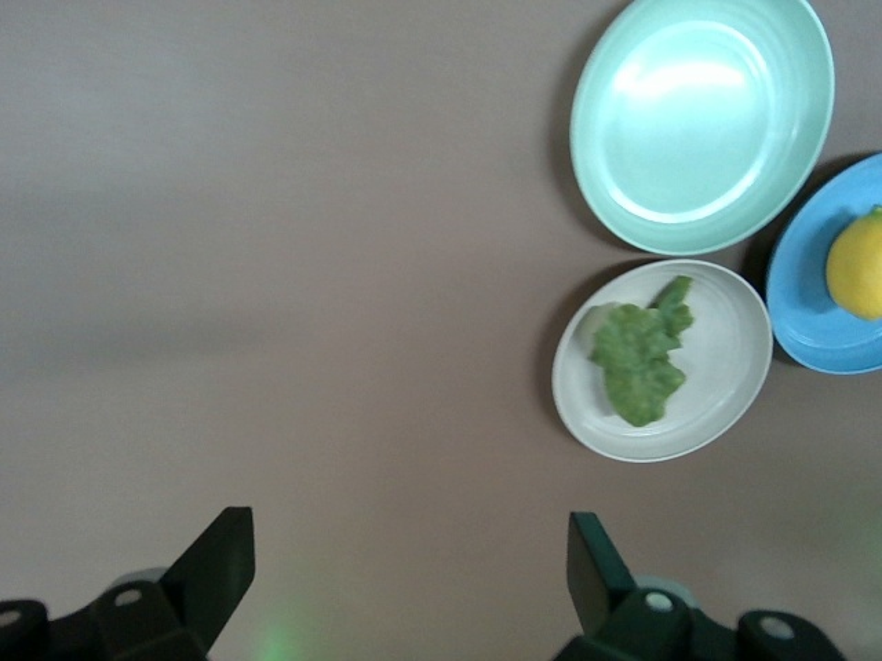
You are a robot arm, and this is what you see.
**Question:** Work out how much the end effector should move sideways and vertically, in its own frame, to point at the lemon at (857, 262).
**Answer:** right by 33.7 centimeters, up by 9.8 centimeters

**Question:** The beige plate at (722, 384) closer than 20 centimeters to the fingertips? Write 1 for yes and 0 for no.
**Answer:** 0

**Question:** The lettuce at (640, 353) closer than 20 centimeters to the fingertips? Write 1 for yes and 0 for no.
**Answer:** 0

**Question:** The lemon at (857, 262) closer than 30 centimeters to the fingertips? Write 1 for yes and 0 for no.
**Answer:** 0

